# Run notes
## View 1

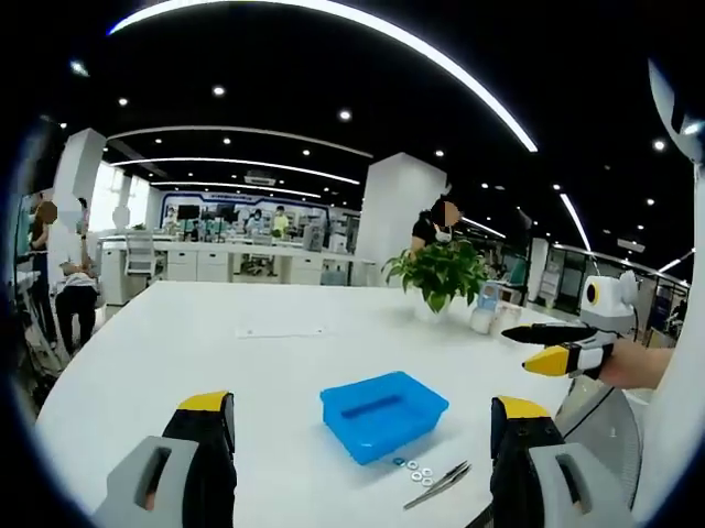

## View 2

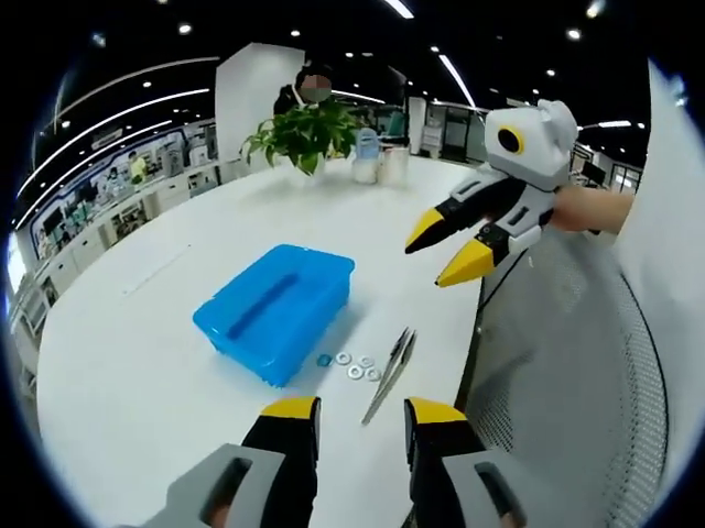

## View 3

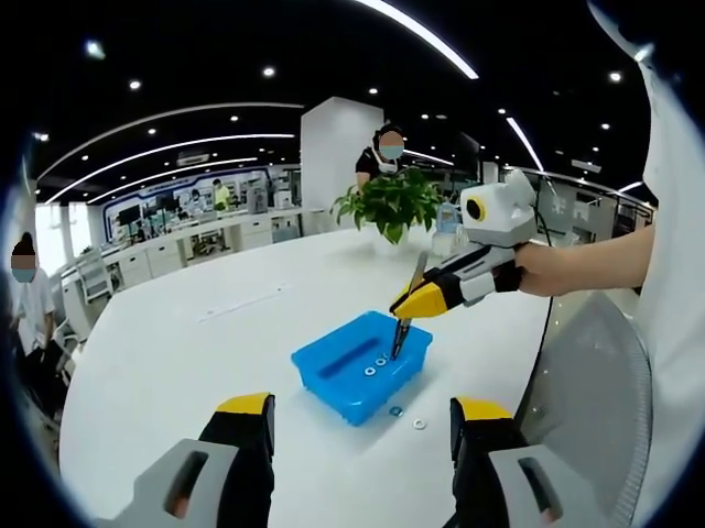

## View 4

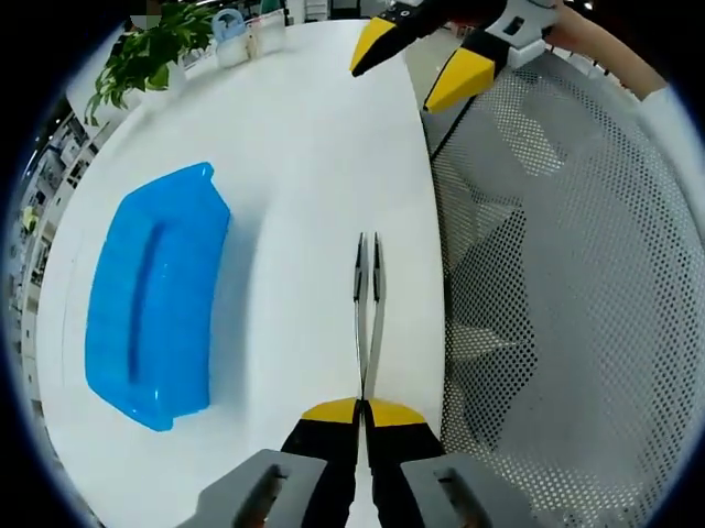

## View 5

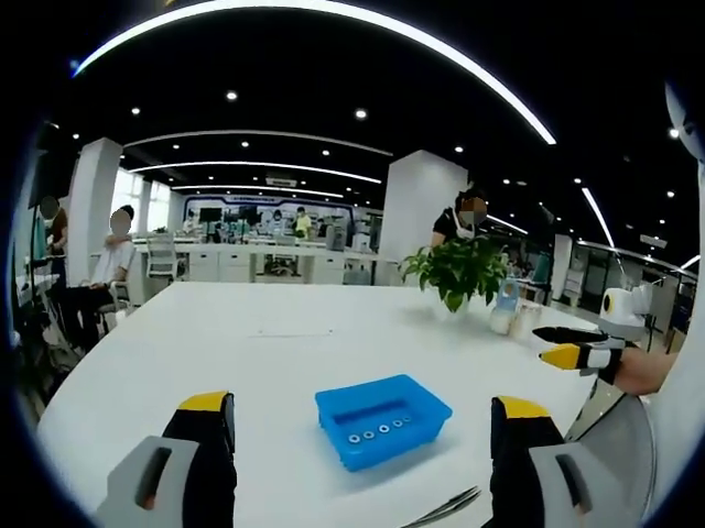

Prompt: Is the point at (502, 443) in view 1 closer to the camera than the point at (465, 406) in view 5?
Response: yes

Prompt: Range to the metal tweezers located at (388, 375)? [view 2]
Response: 0.22 metres

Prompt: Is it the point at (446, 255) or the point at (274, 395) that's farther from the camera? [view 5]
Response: the point at (446, 255)

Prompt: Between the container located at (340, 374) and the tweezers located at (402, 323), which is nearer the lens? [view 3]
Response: the tweezers

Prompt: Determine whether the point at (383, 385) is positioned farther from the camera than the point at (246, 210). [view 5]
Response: no

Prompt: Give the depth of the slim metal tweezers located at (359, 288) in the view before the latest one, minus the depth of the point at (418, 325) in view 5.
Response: -0.63 metres

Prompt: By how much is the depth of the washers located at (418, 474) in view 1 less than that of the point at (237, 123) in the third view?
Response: 2.96 metres

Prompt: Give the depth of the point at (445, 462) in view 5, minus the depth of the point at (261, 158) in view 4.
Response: 0.05 metres

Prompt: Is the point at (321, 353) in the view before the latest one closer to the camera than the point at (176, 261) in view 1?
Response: yes

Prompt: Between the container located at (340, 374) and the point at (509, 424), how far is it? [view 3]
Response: 0.28 metres

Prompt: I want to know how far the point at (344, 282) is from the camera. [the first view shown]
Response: 4.13 metres

